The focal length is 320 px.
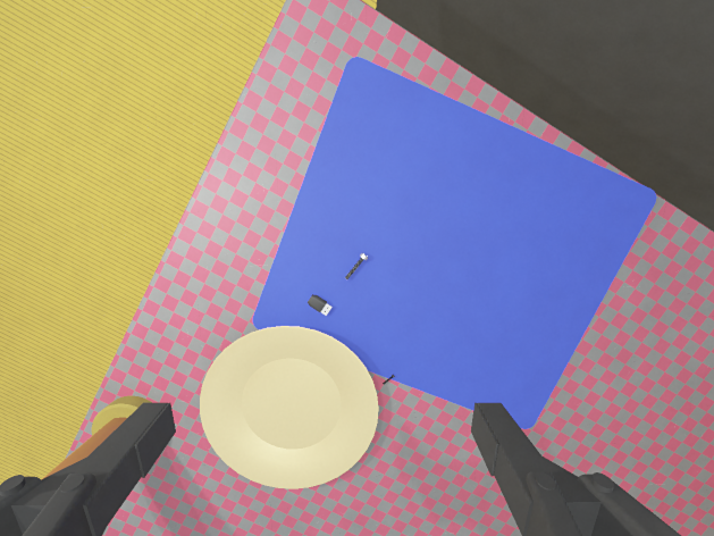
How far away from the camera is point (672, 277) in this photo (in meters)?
0.426

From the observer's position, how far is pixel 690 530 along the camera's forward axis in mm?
492

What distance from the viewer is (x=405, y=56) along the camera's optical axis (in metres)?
0.380

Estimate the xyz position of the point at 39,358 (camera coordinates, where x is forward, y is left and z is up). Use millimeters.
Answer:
(1189, 1170, -334)

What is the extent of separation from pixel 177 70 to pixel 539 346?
125.6 cm

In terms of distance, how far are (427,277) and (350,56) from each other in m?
0.285

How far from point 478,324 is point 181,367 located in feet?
1.350

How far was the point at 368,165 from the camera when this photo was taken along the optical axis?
1.305ft

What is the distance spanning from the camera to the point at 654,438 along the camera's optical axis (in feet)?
1.527

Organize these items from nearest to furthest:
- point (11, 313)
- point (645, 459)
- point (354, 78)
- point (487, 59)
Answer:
point (354, 78) → point (645, 459) → point (487, 59) → point (11, 313)

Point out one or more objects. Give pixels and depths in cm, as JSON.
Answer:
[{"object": "plate", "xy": [288, 407], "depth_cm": 44.7}, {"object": "bolt", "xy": [357, 265], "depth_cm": 41.0}, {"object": "plug", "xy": [319, 304], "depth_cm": 41.6}]

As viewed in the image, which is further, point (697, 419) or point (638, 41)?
point (638, 41)

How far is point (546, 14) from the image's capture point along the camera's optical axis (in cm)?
54.1

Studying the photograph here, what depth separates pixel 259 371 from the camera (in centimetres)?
43.8

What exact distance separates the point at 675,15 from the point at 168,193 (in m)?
1.265

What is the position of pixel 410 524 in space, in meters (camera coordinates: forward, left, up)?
(0.487, -0.082, -0.390)

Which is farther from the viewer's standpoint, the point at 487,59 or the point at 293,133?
the point at 487,59

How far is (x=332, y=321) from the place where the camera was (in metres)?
0.431
